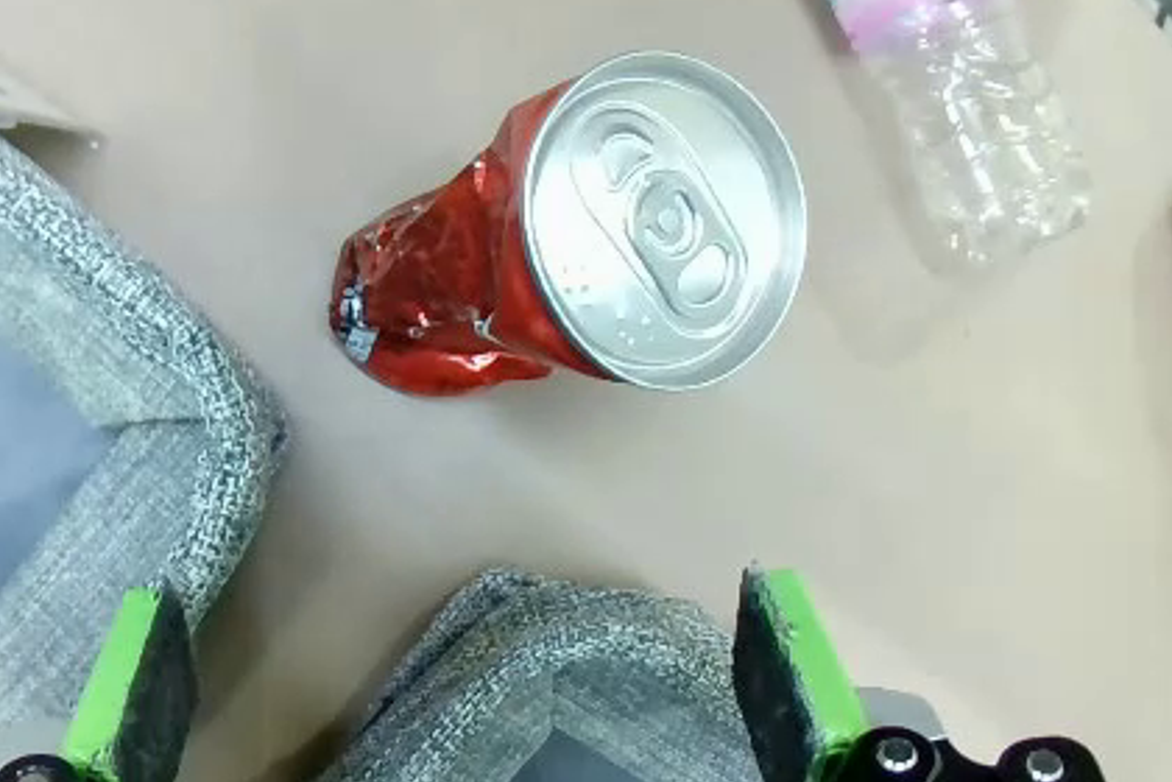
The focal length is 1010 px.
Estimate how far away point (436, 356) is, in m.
0.225
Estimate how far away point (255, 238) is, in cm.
26.0
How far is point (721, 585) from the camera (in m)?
0.266
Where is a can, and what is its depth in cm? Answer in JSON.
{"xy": [618, 241], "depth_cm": 14.7}
